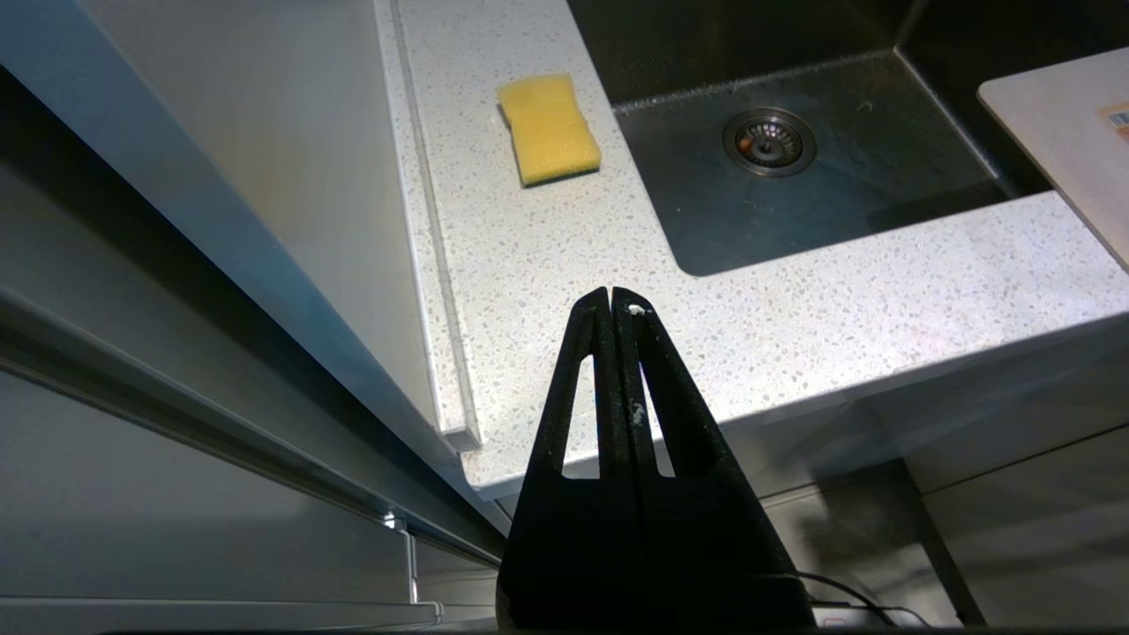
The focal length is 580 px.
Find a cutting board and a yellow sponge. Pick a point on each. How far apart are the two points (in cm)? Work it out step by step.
Cutting board: at (1060, 104), depth ≈ 46.5 cm
Yellow sponge: at (554, 144), depth ≈ 41.9 cm
Difference across the image ≈ 41.5 cm
Depth difference = 46.5 - 41.9 = 4.6 cm
Total distance = sqrt(difference across the image^2 + depth difference^2) = sqrt(41.5^2 + 4.6^2) = 41.8 cm
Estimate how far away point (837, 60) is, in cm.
78.3
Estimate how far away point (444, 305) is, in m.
0.339
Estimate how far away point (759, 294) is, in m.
0.389
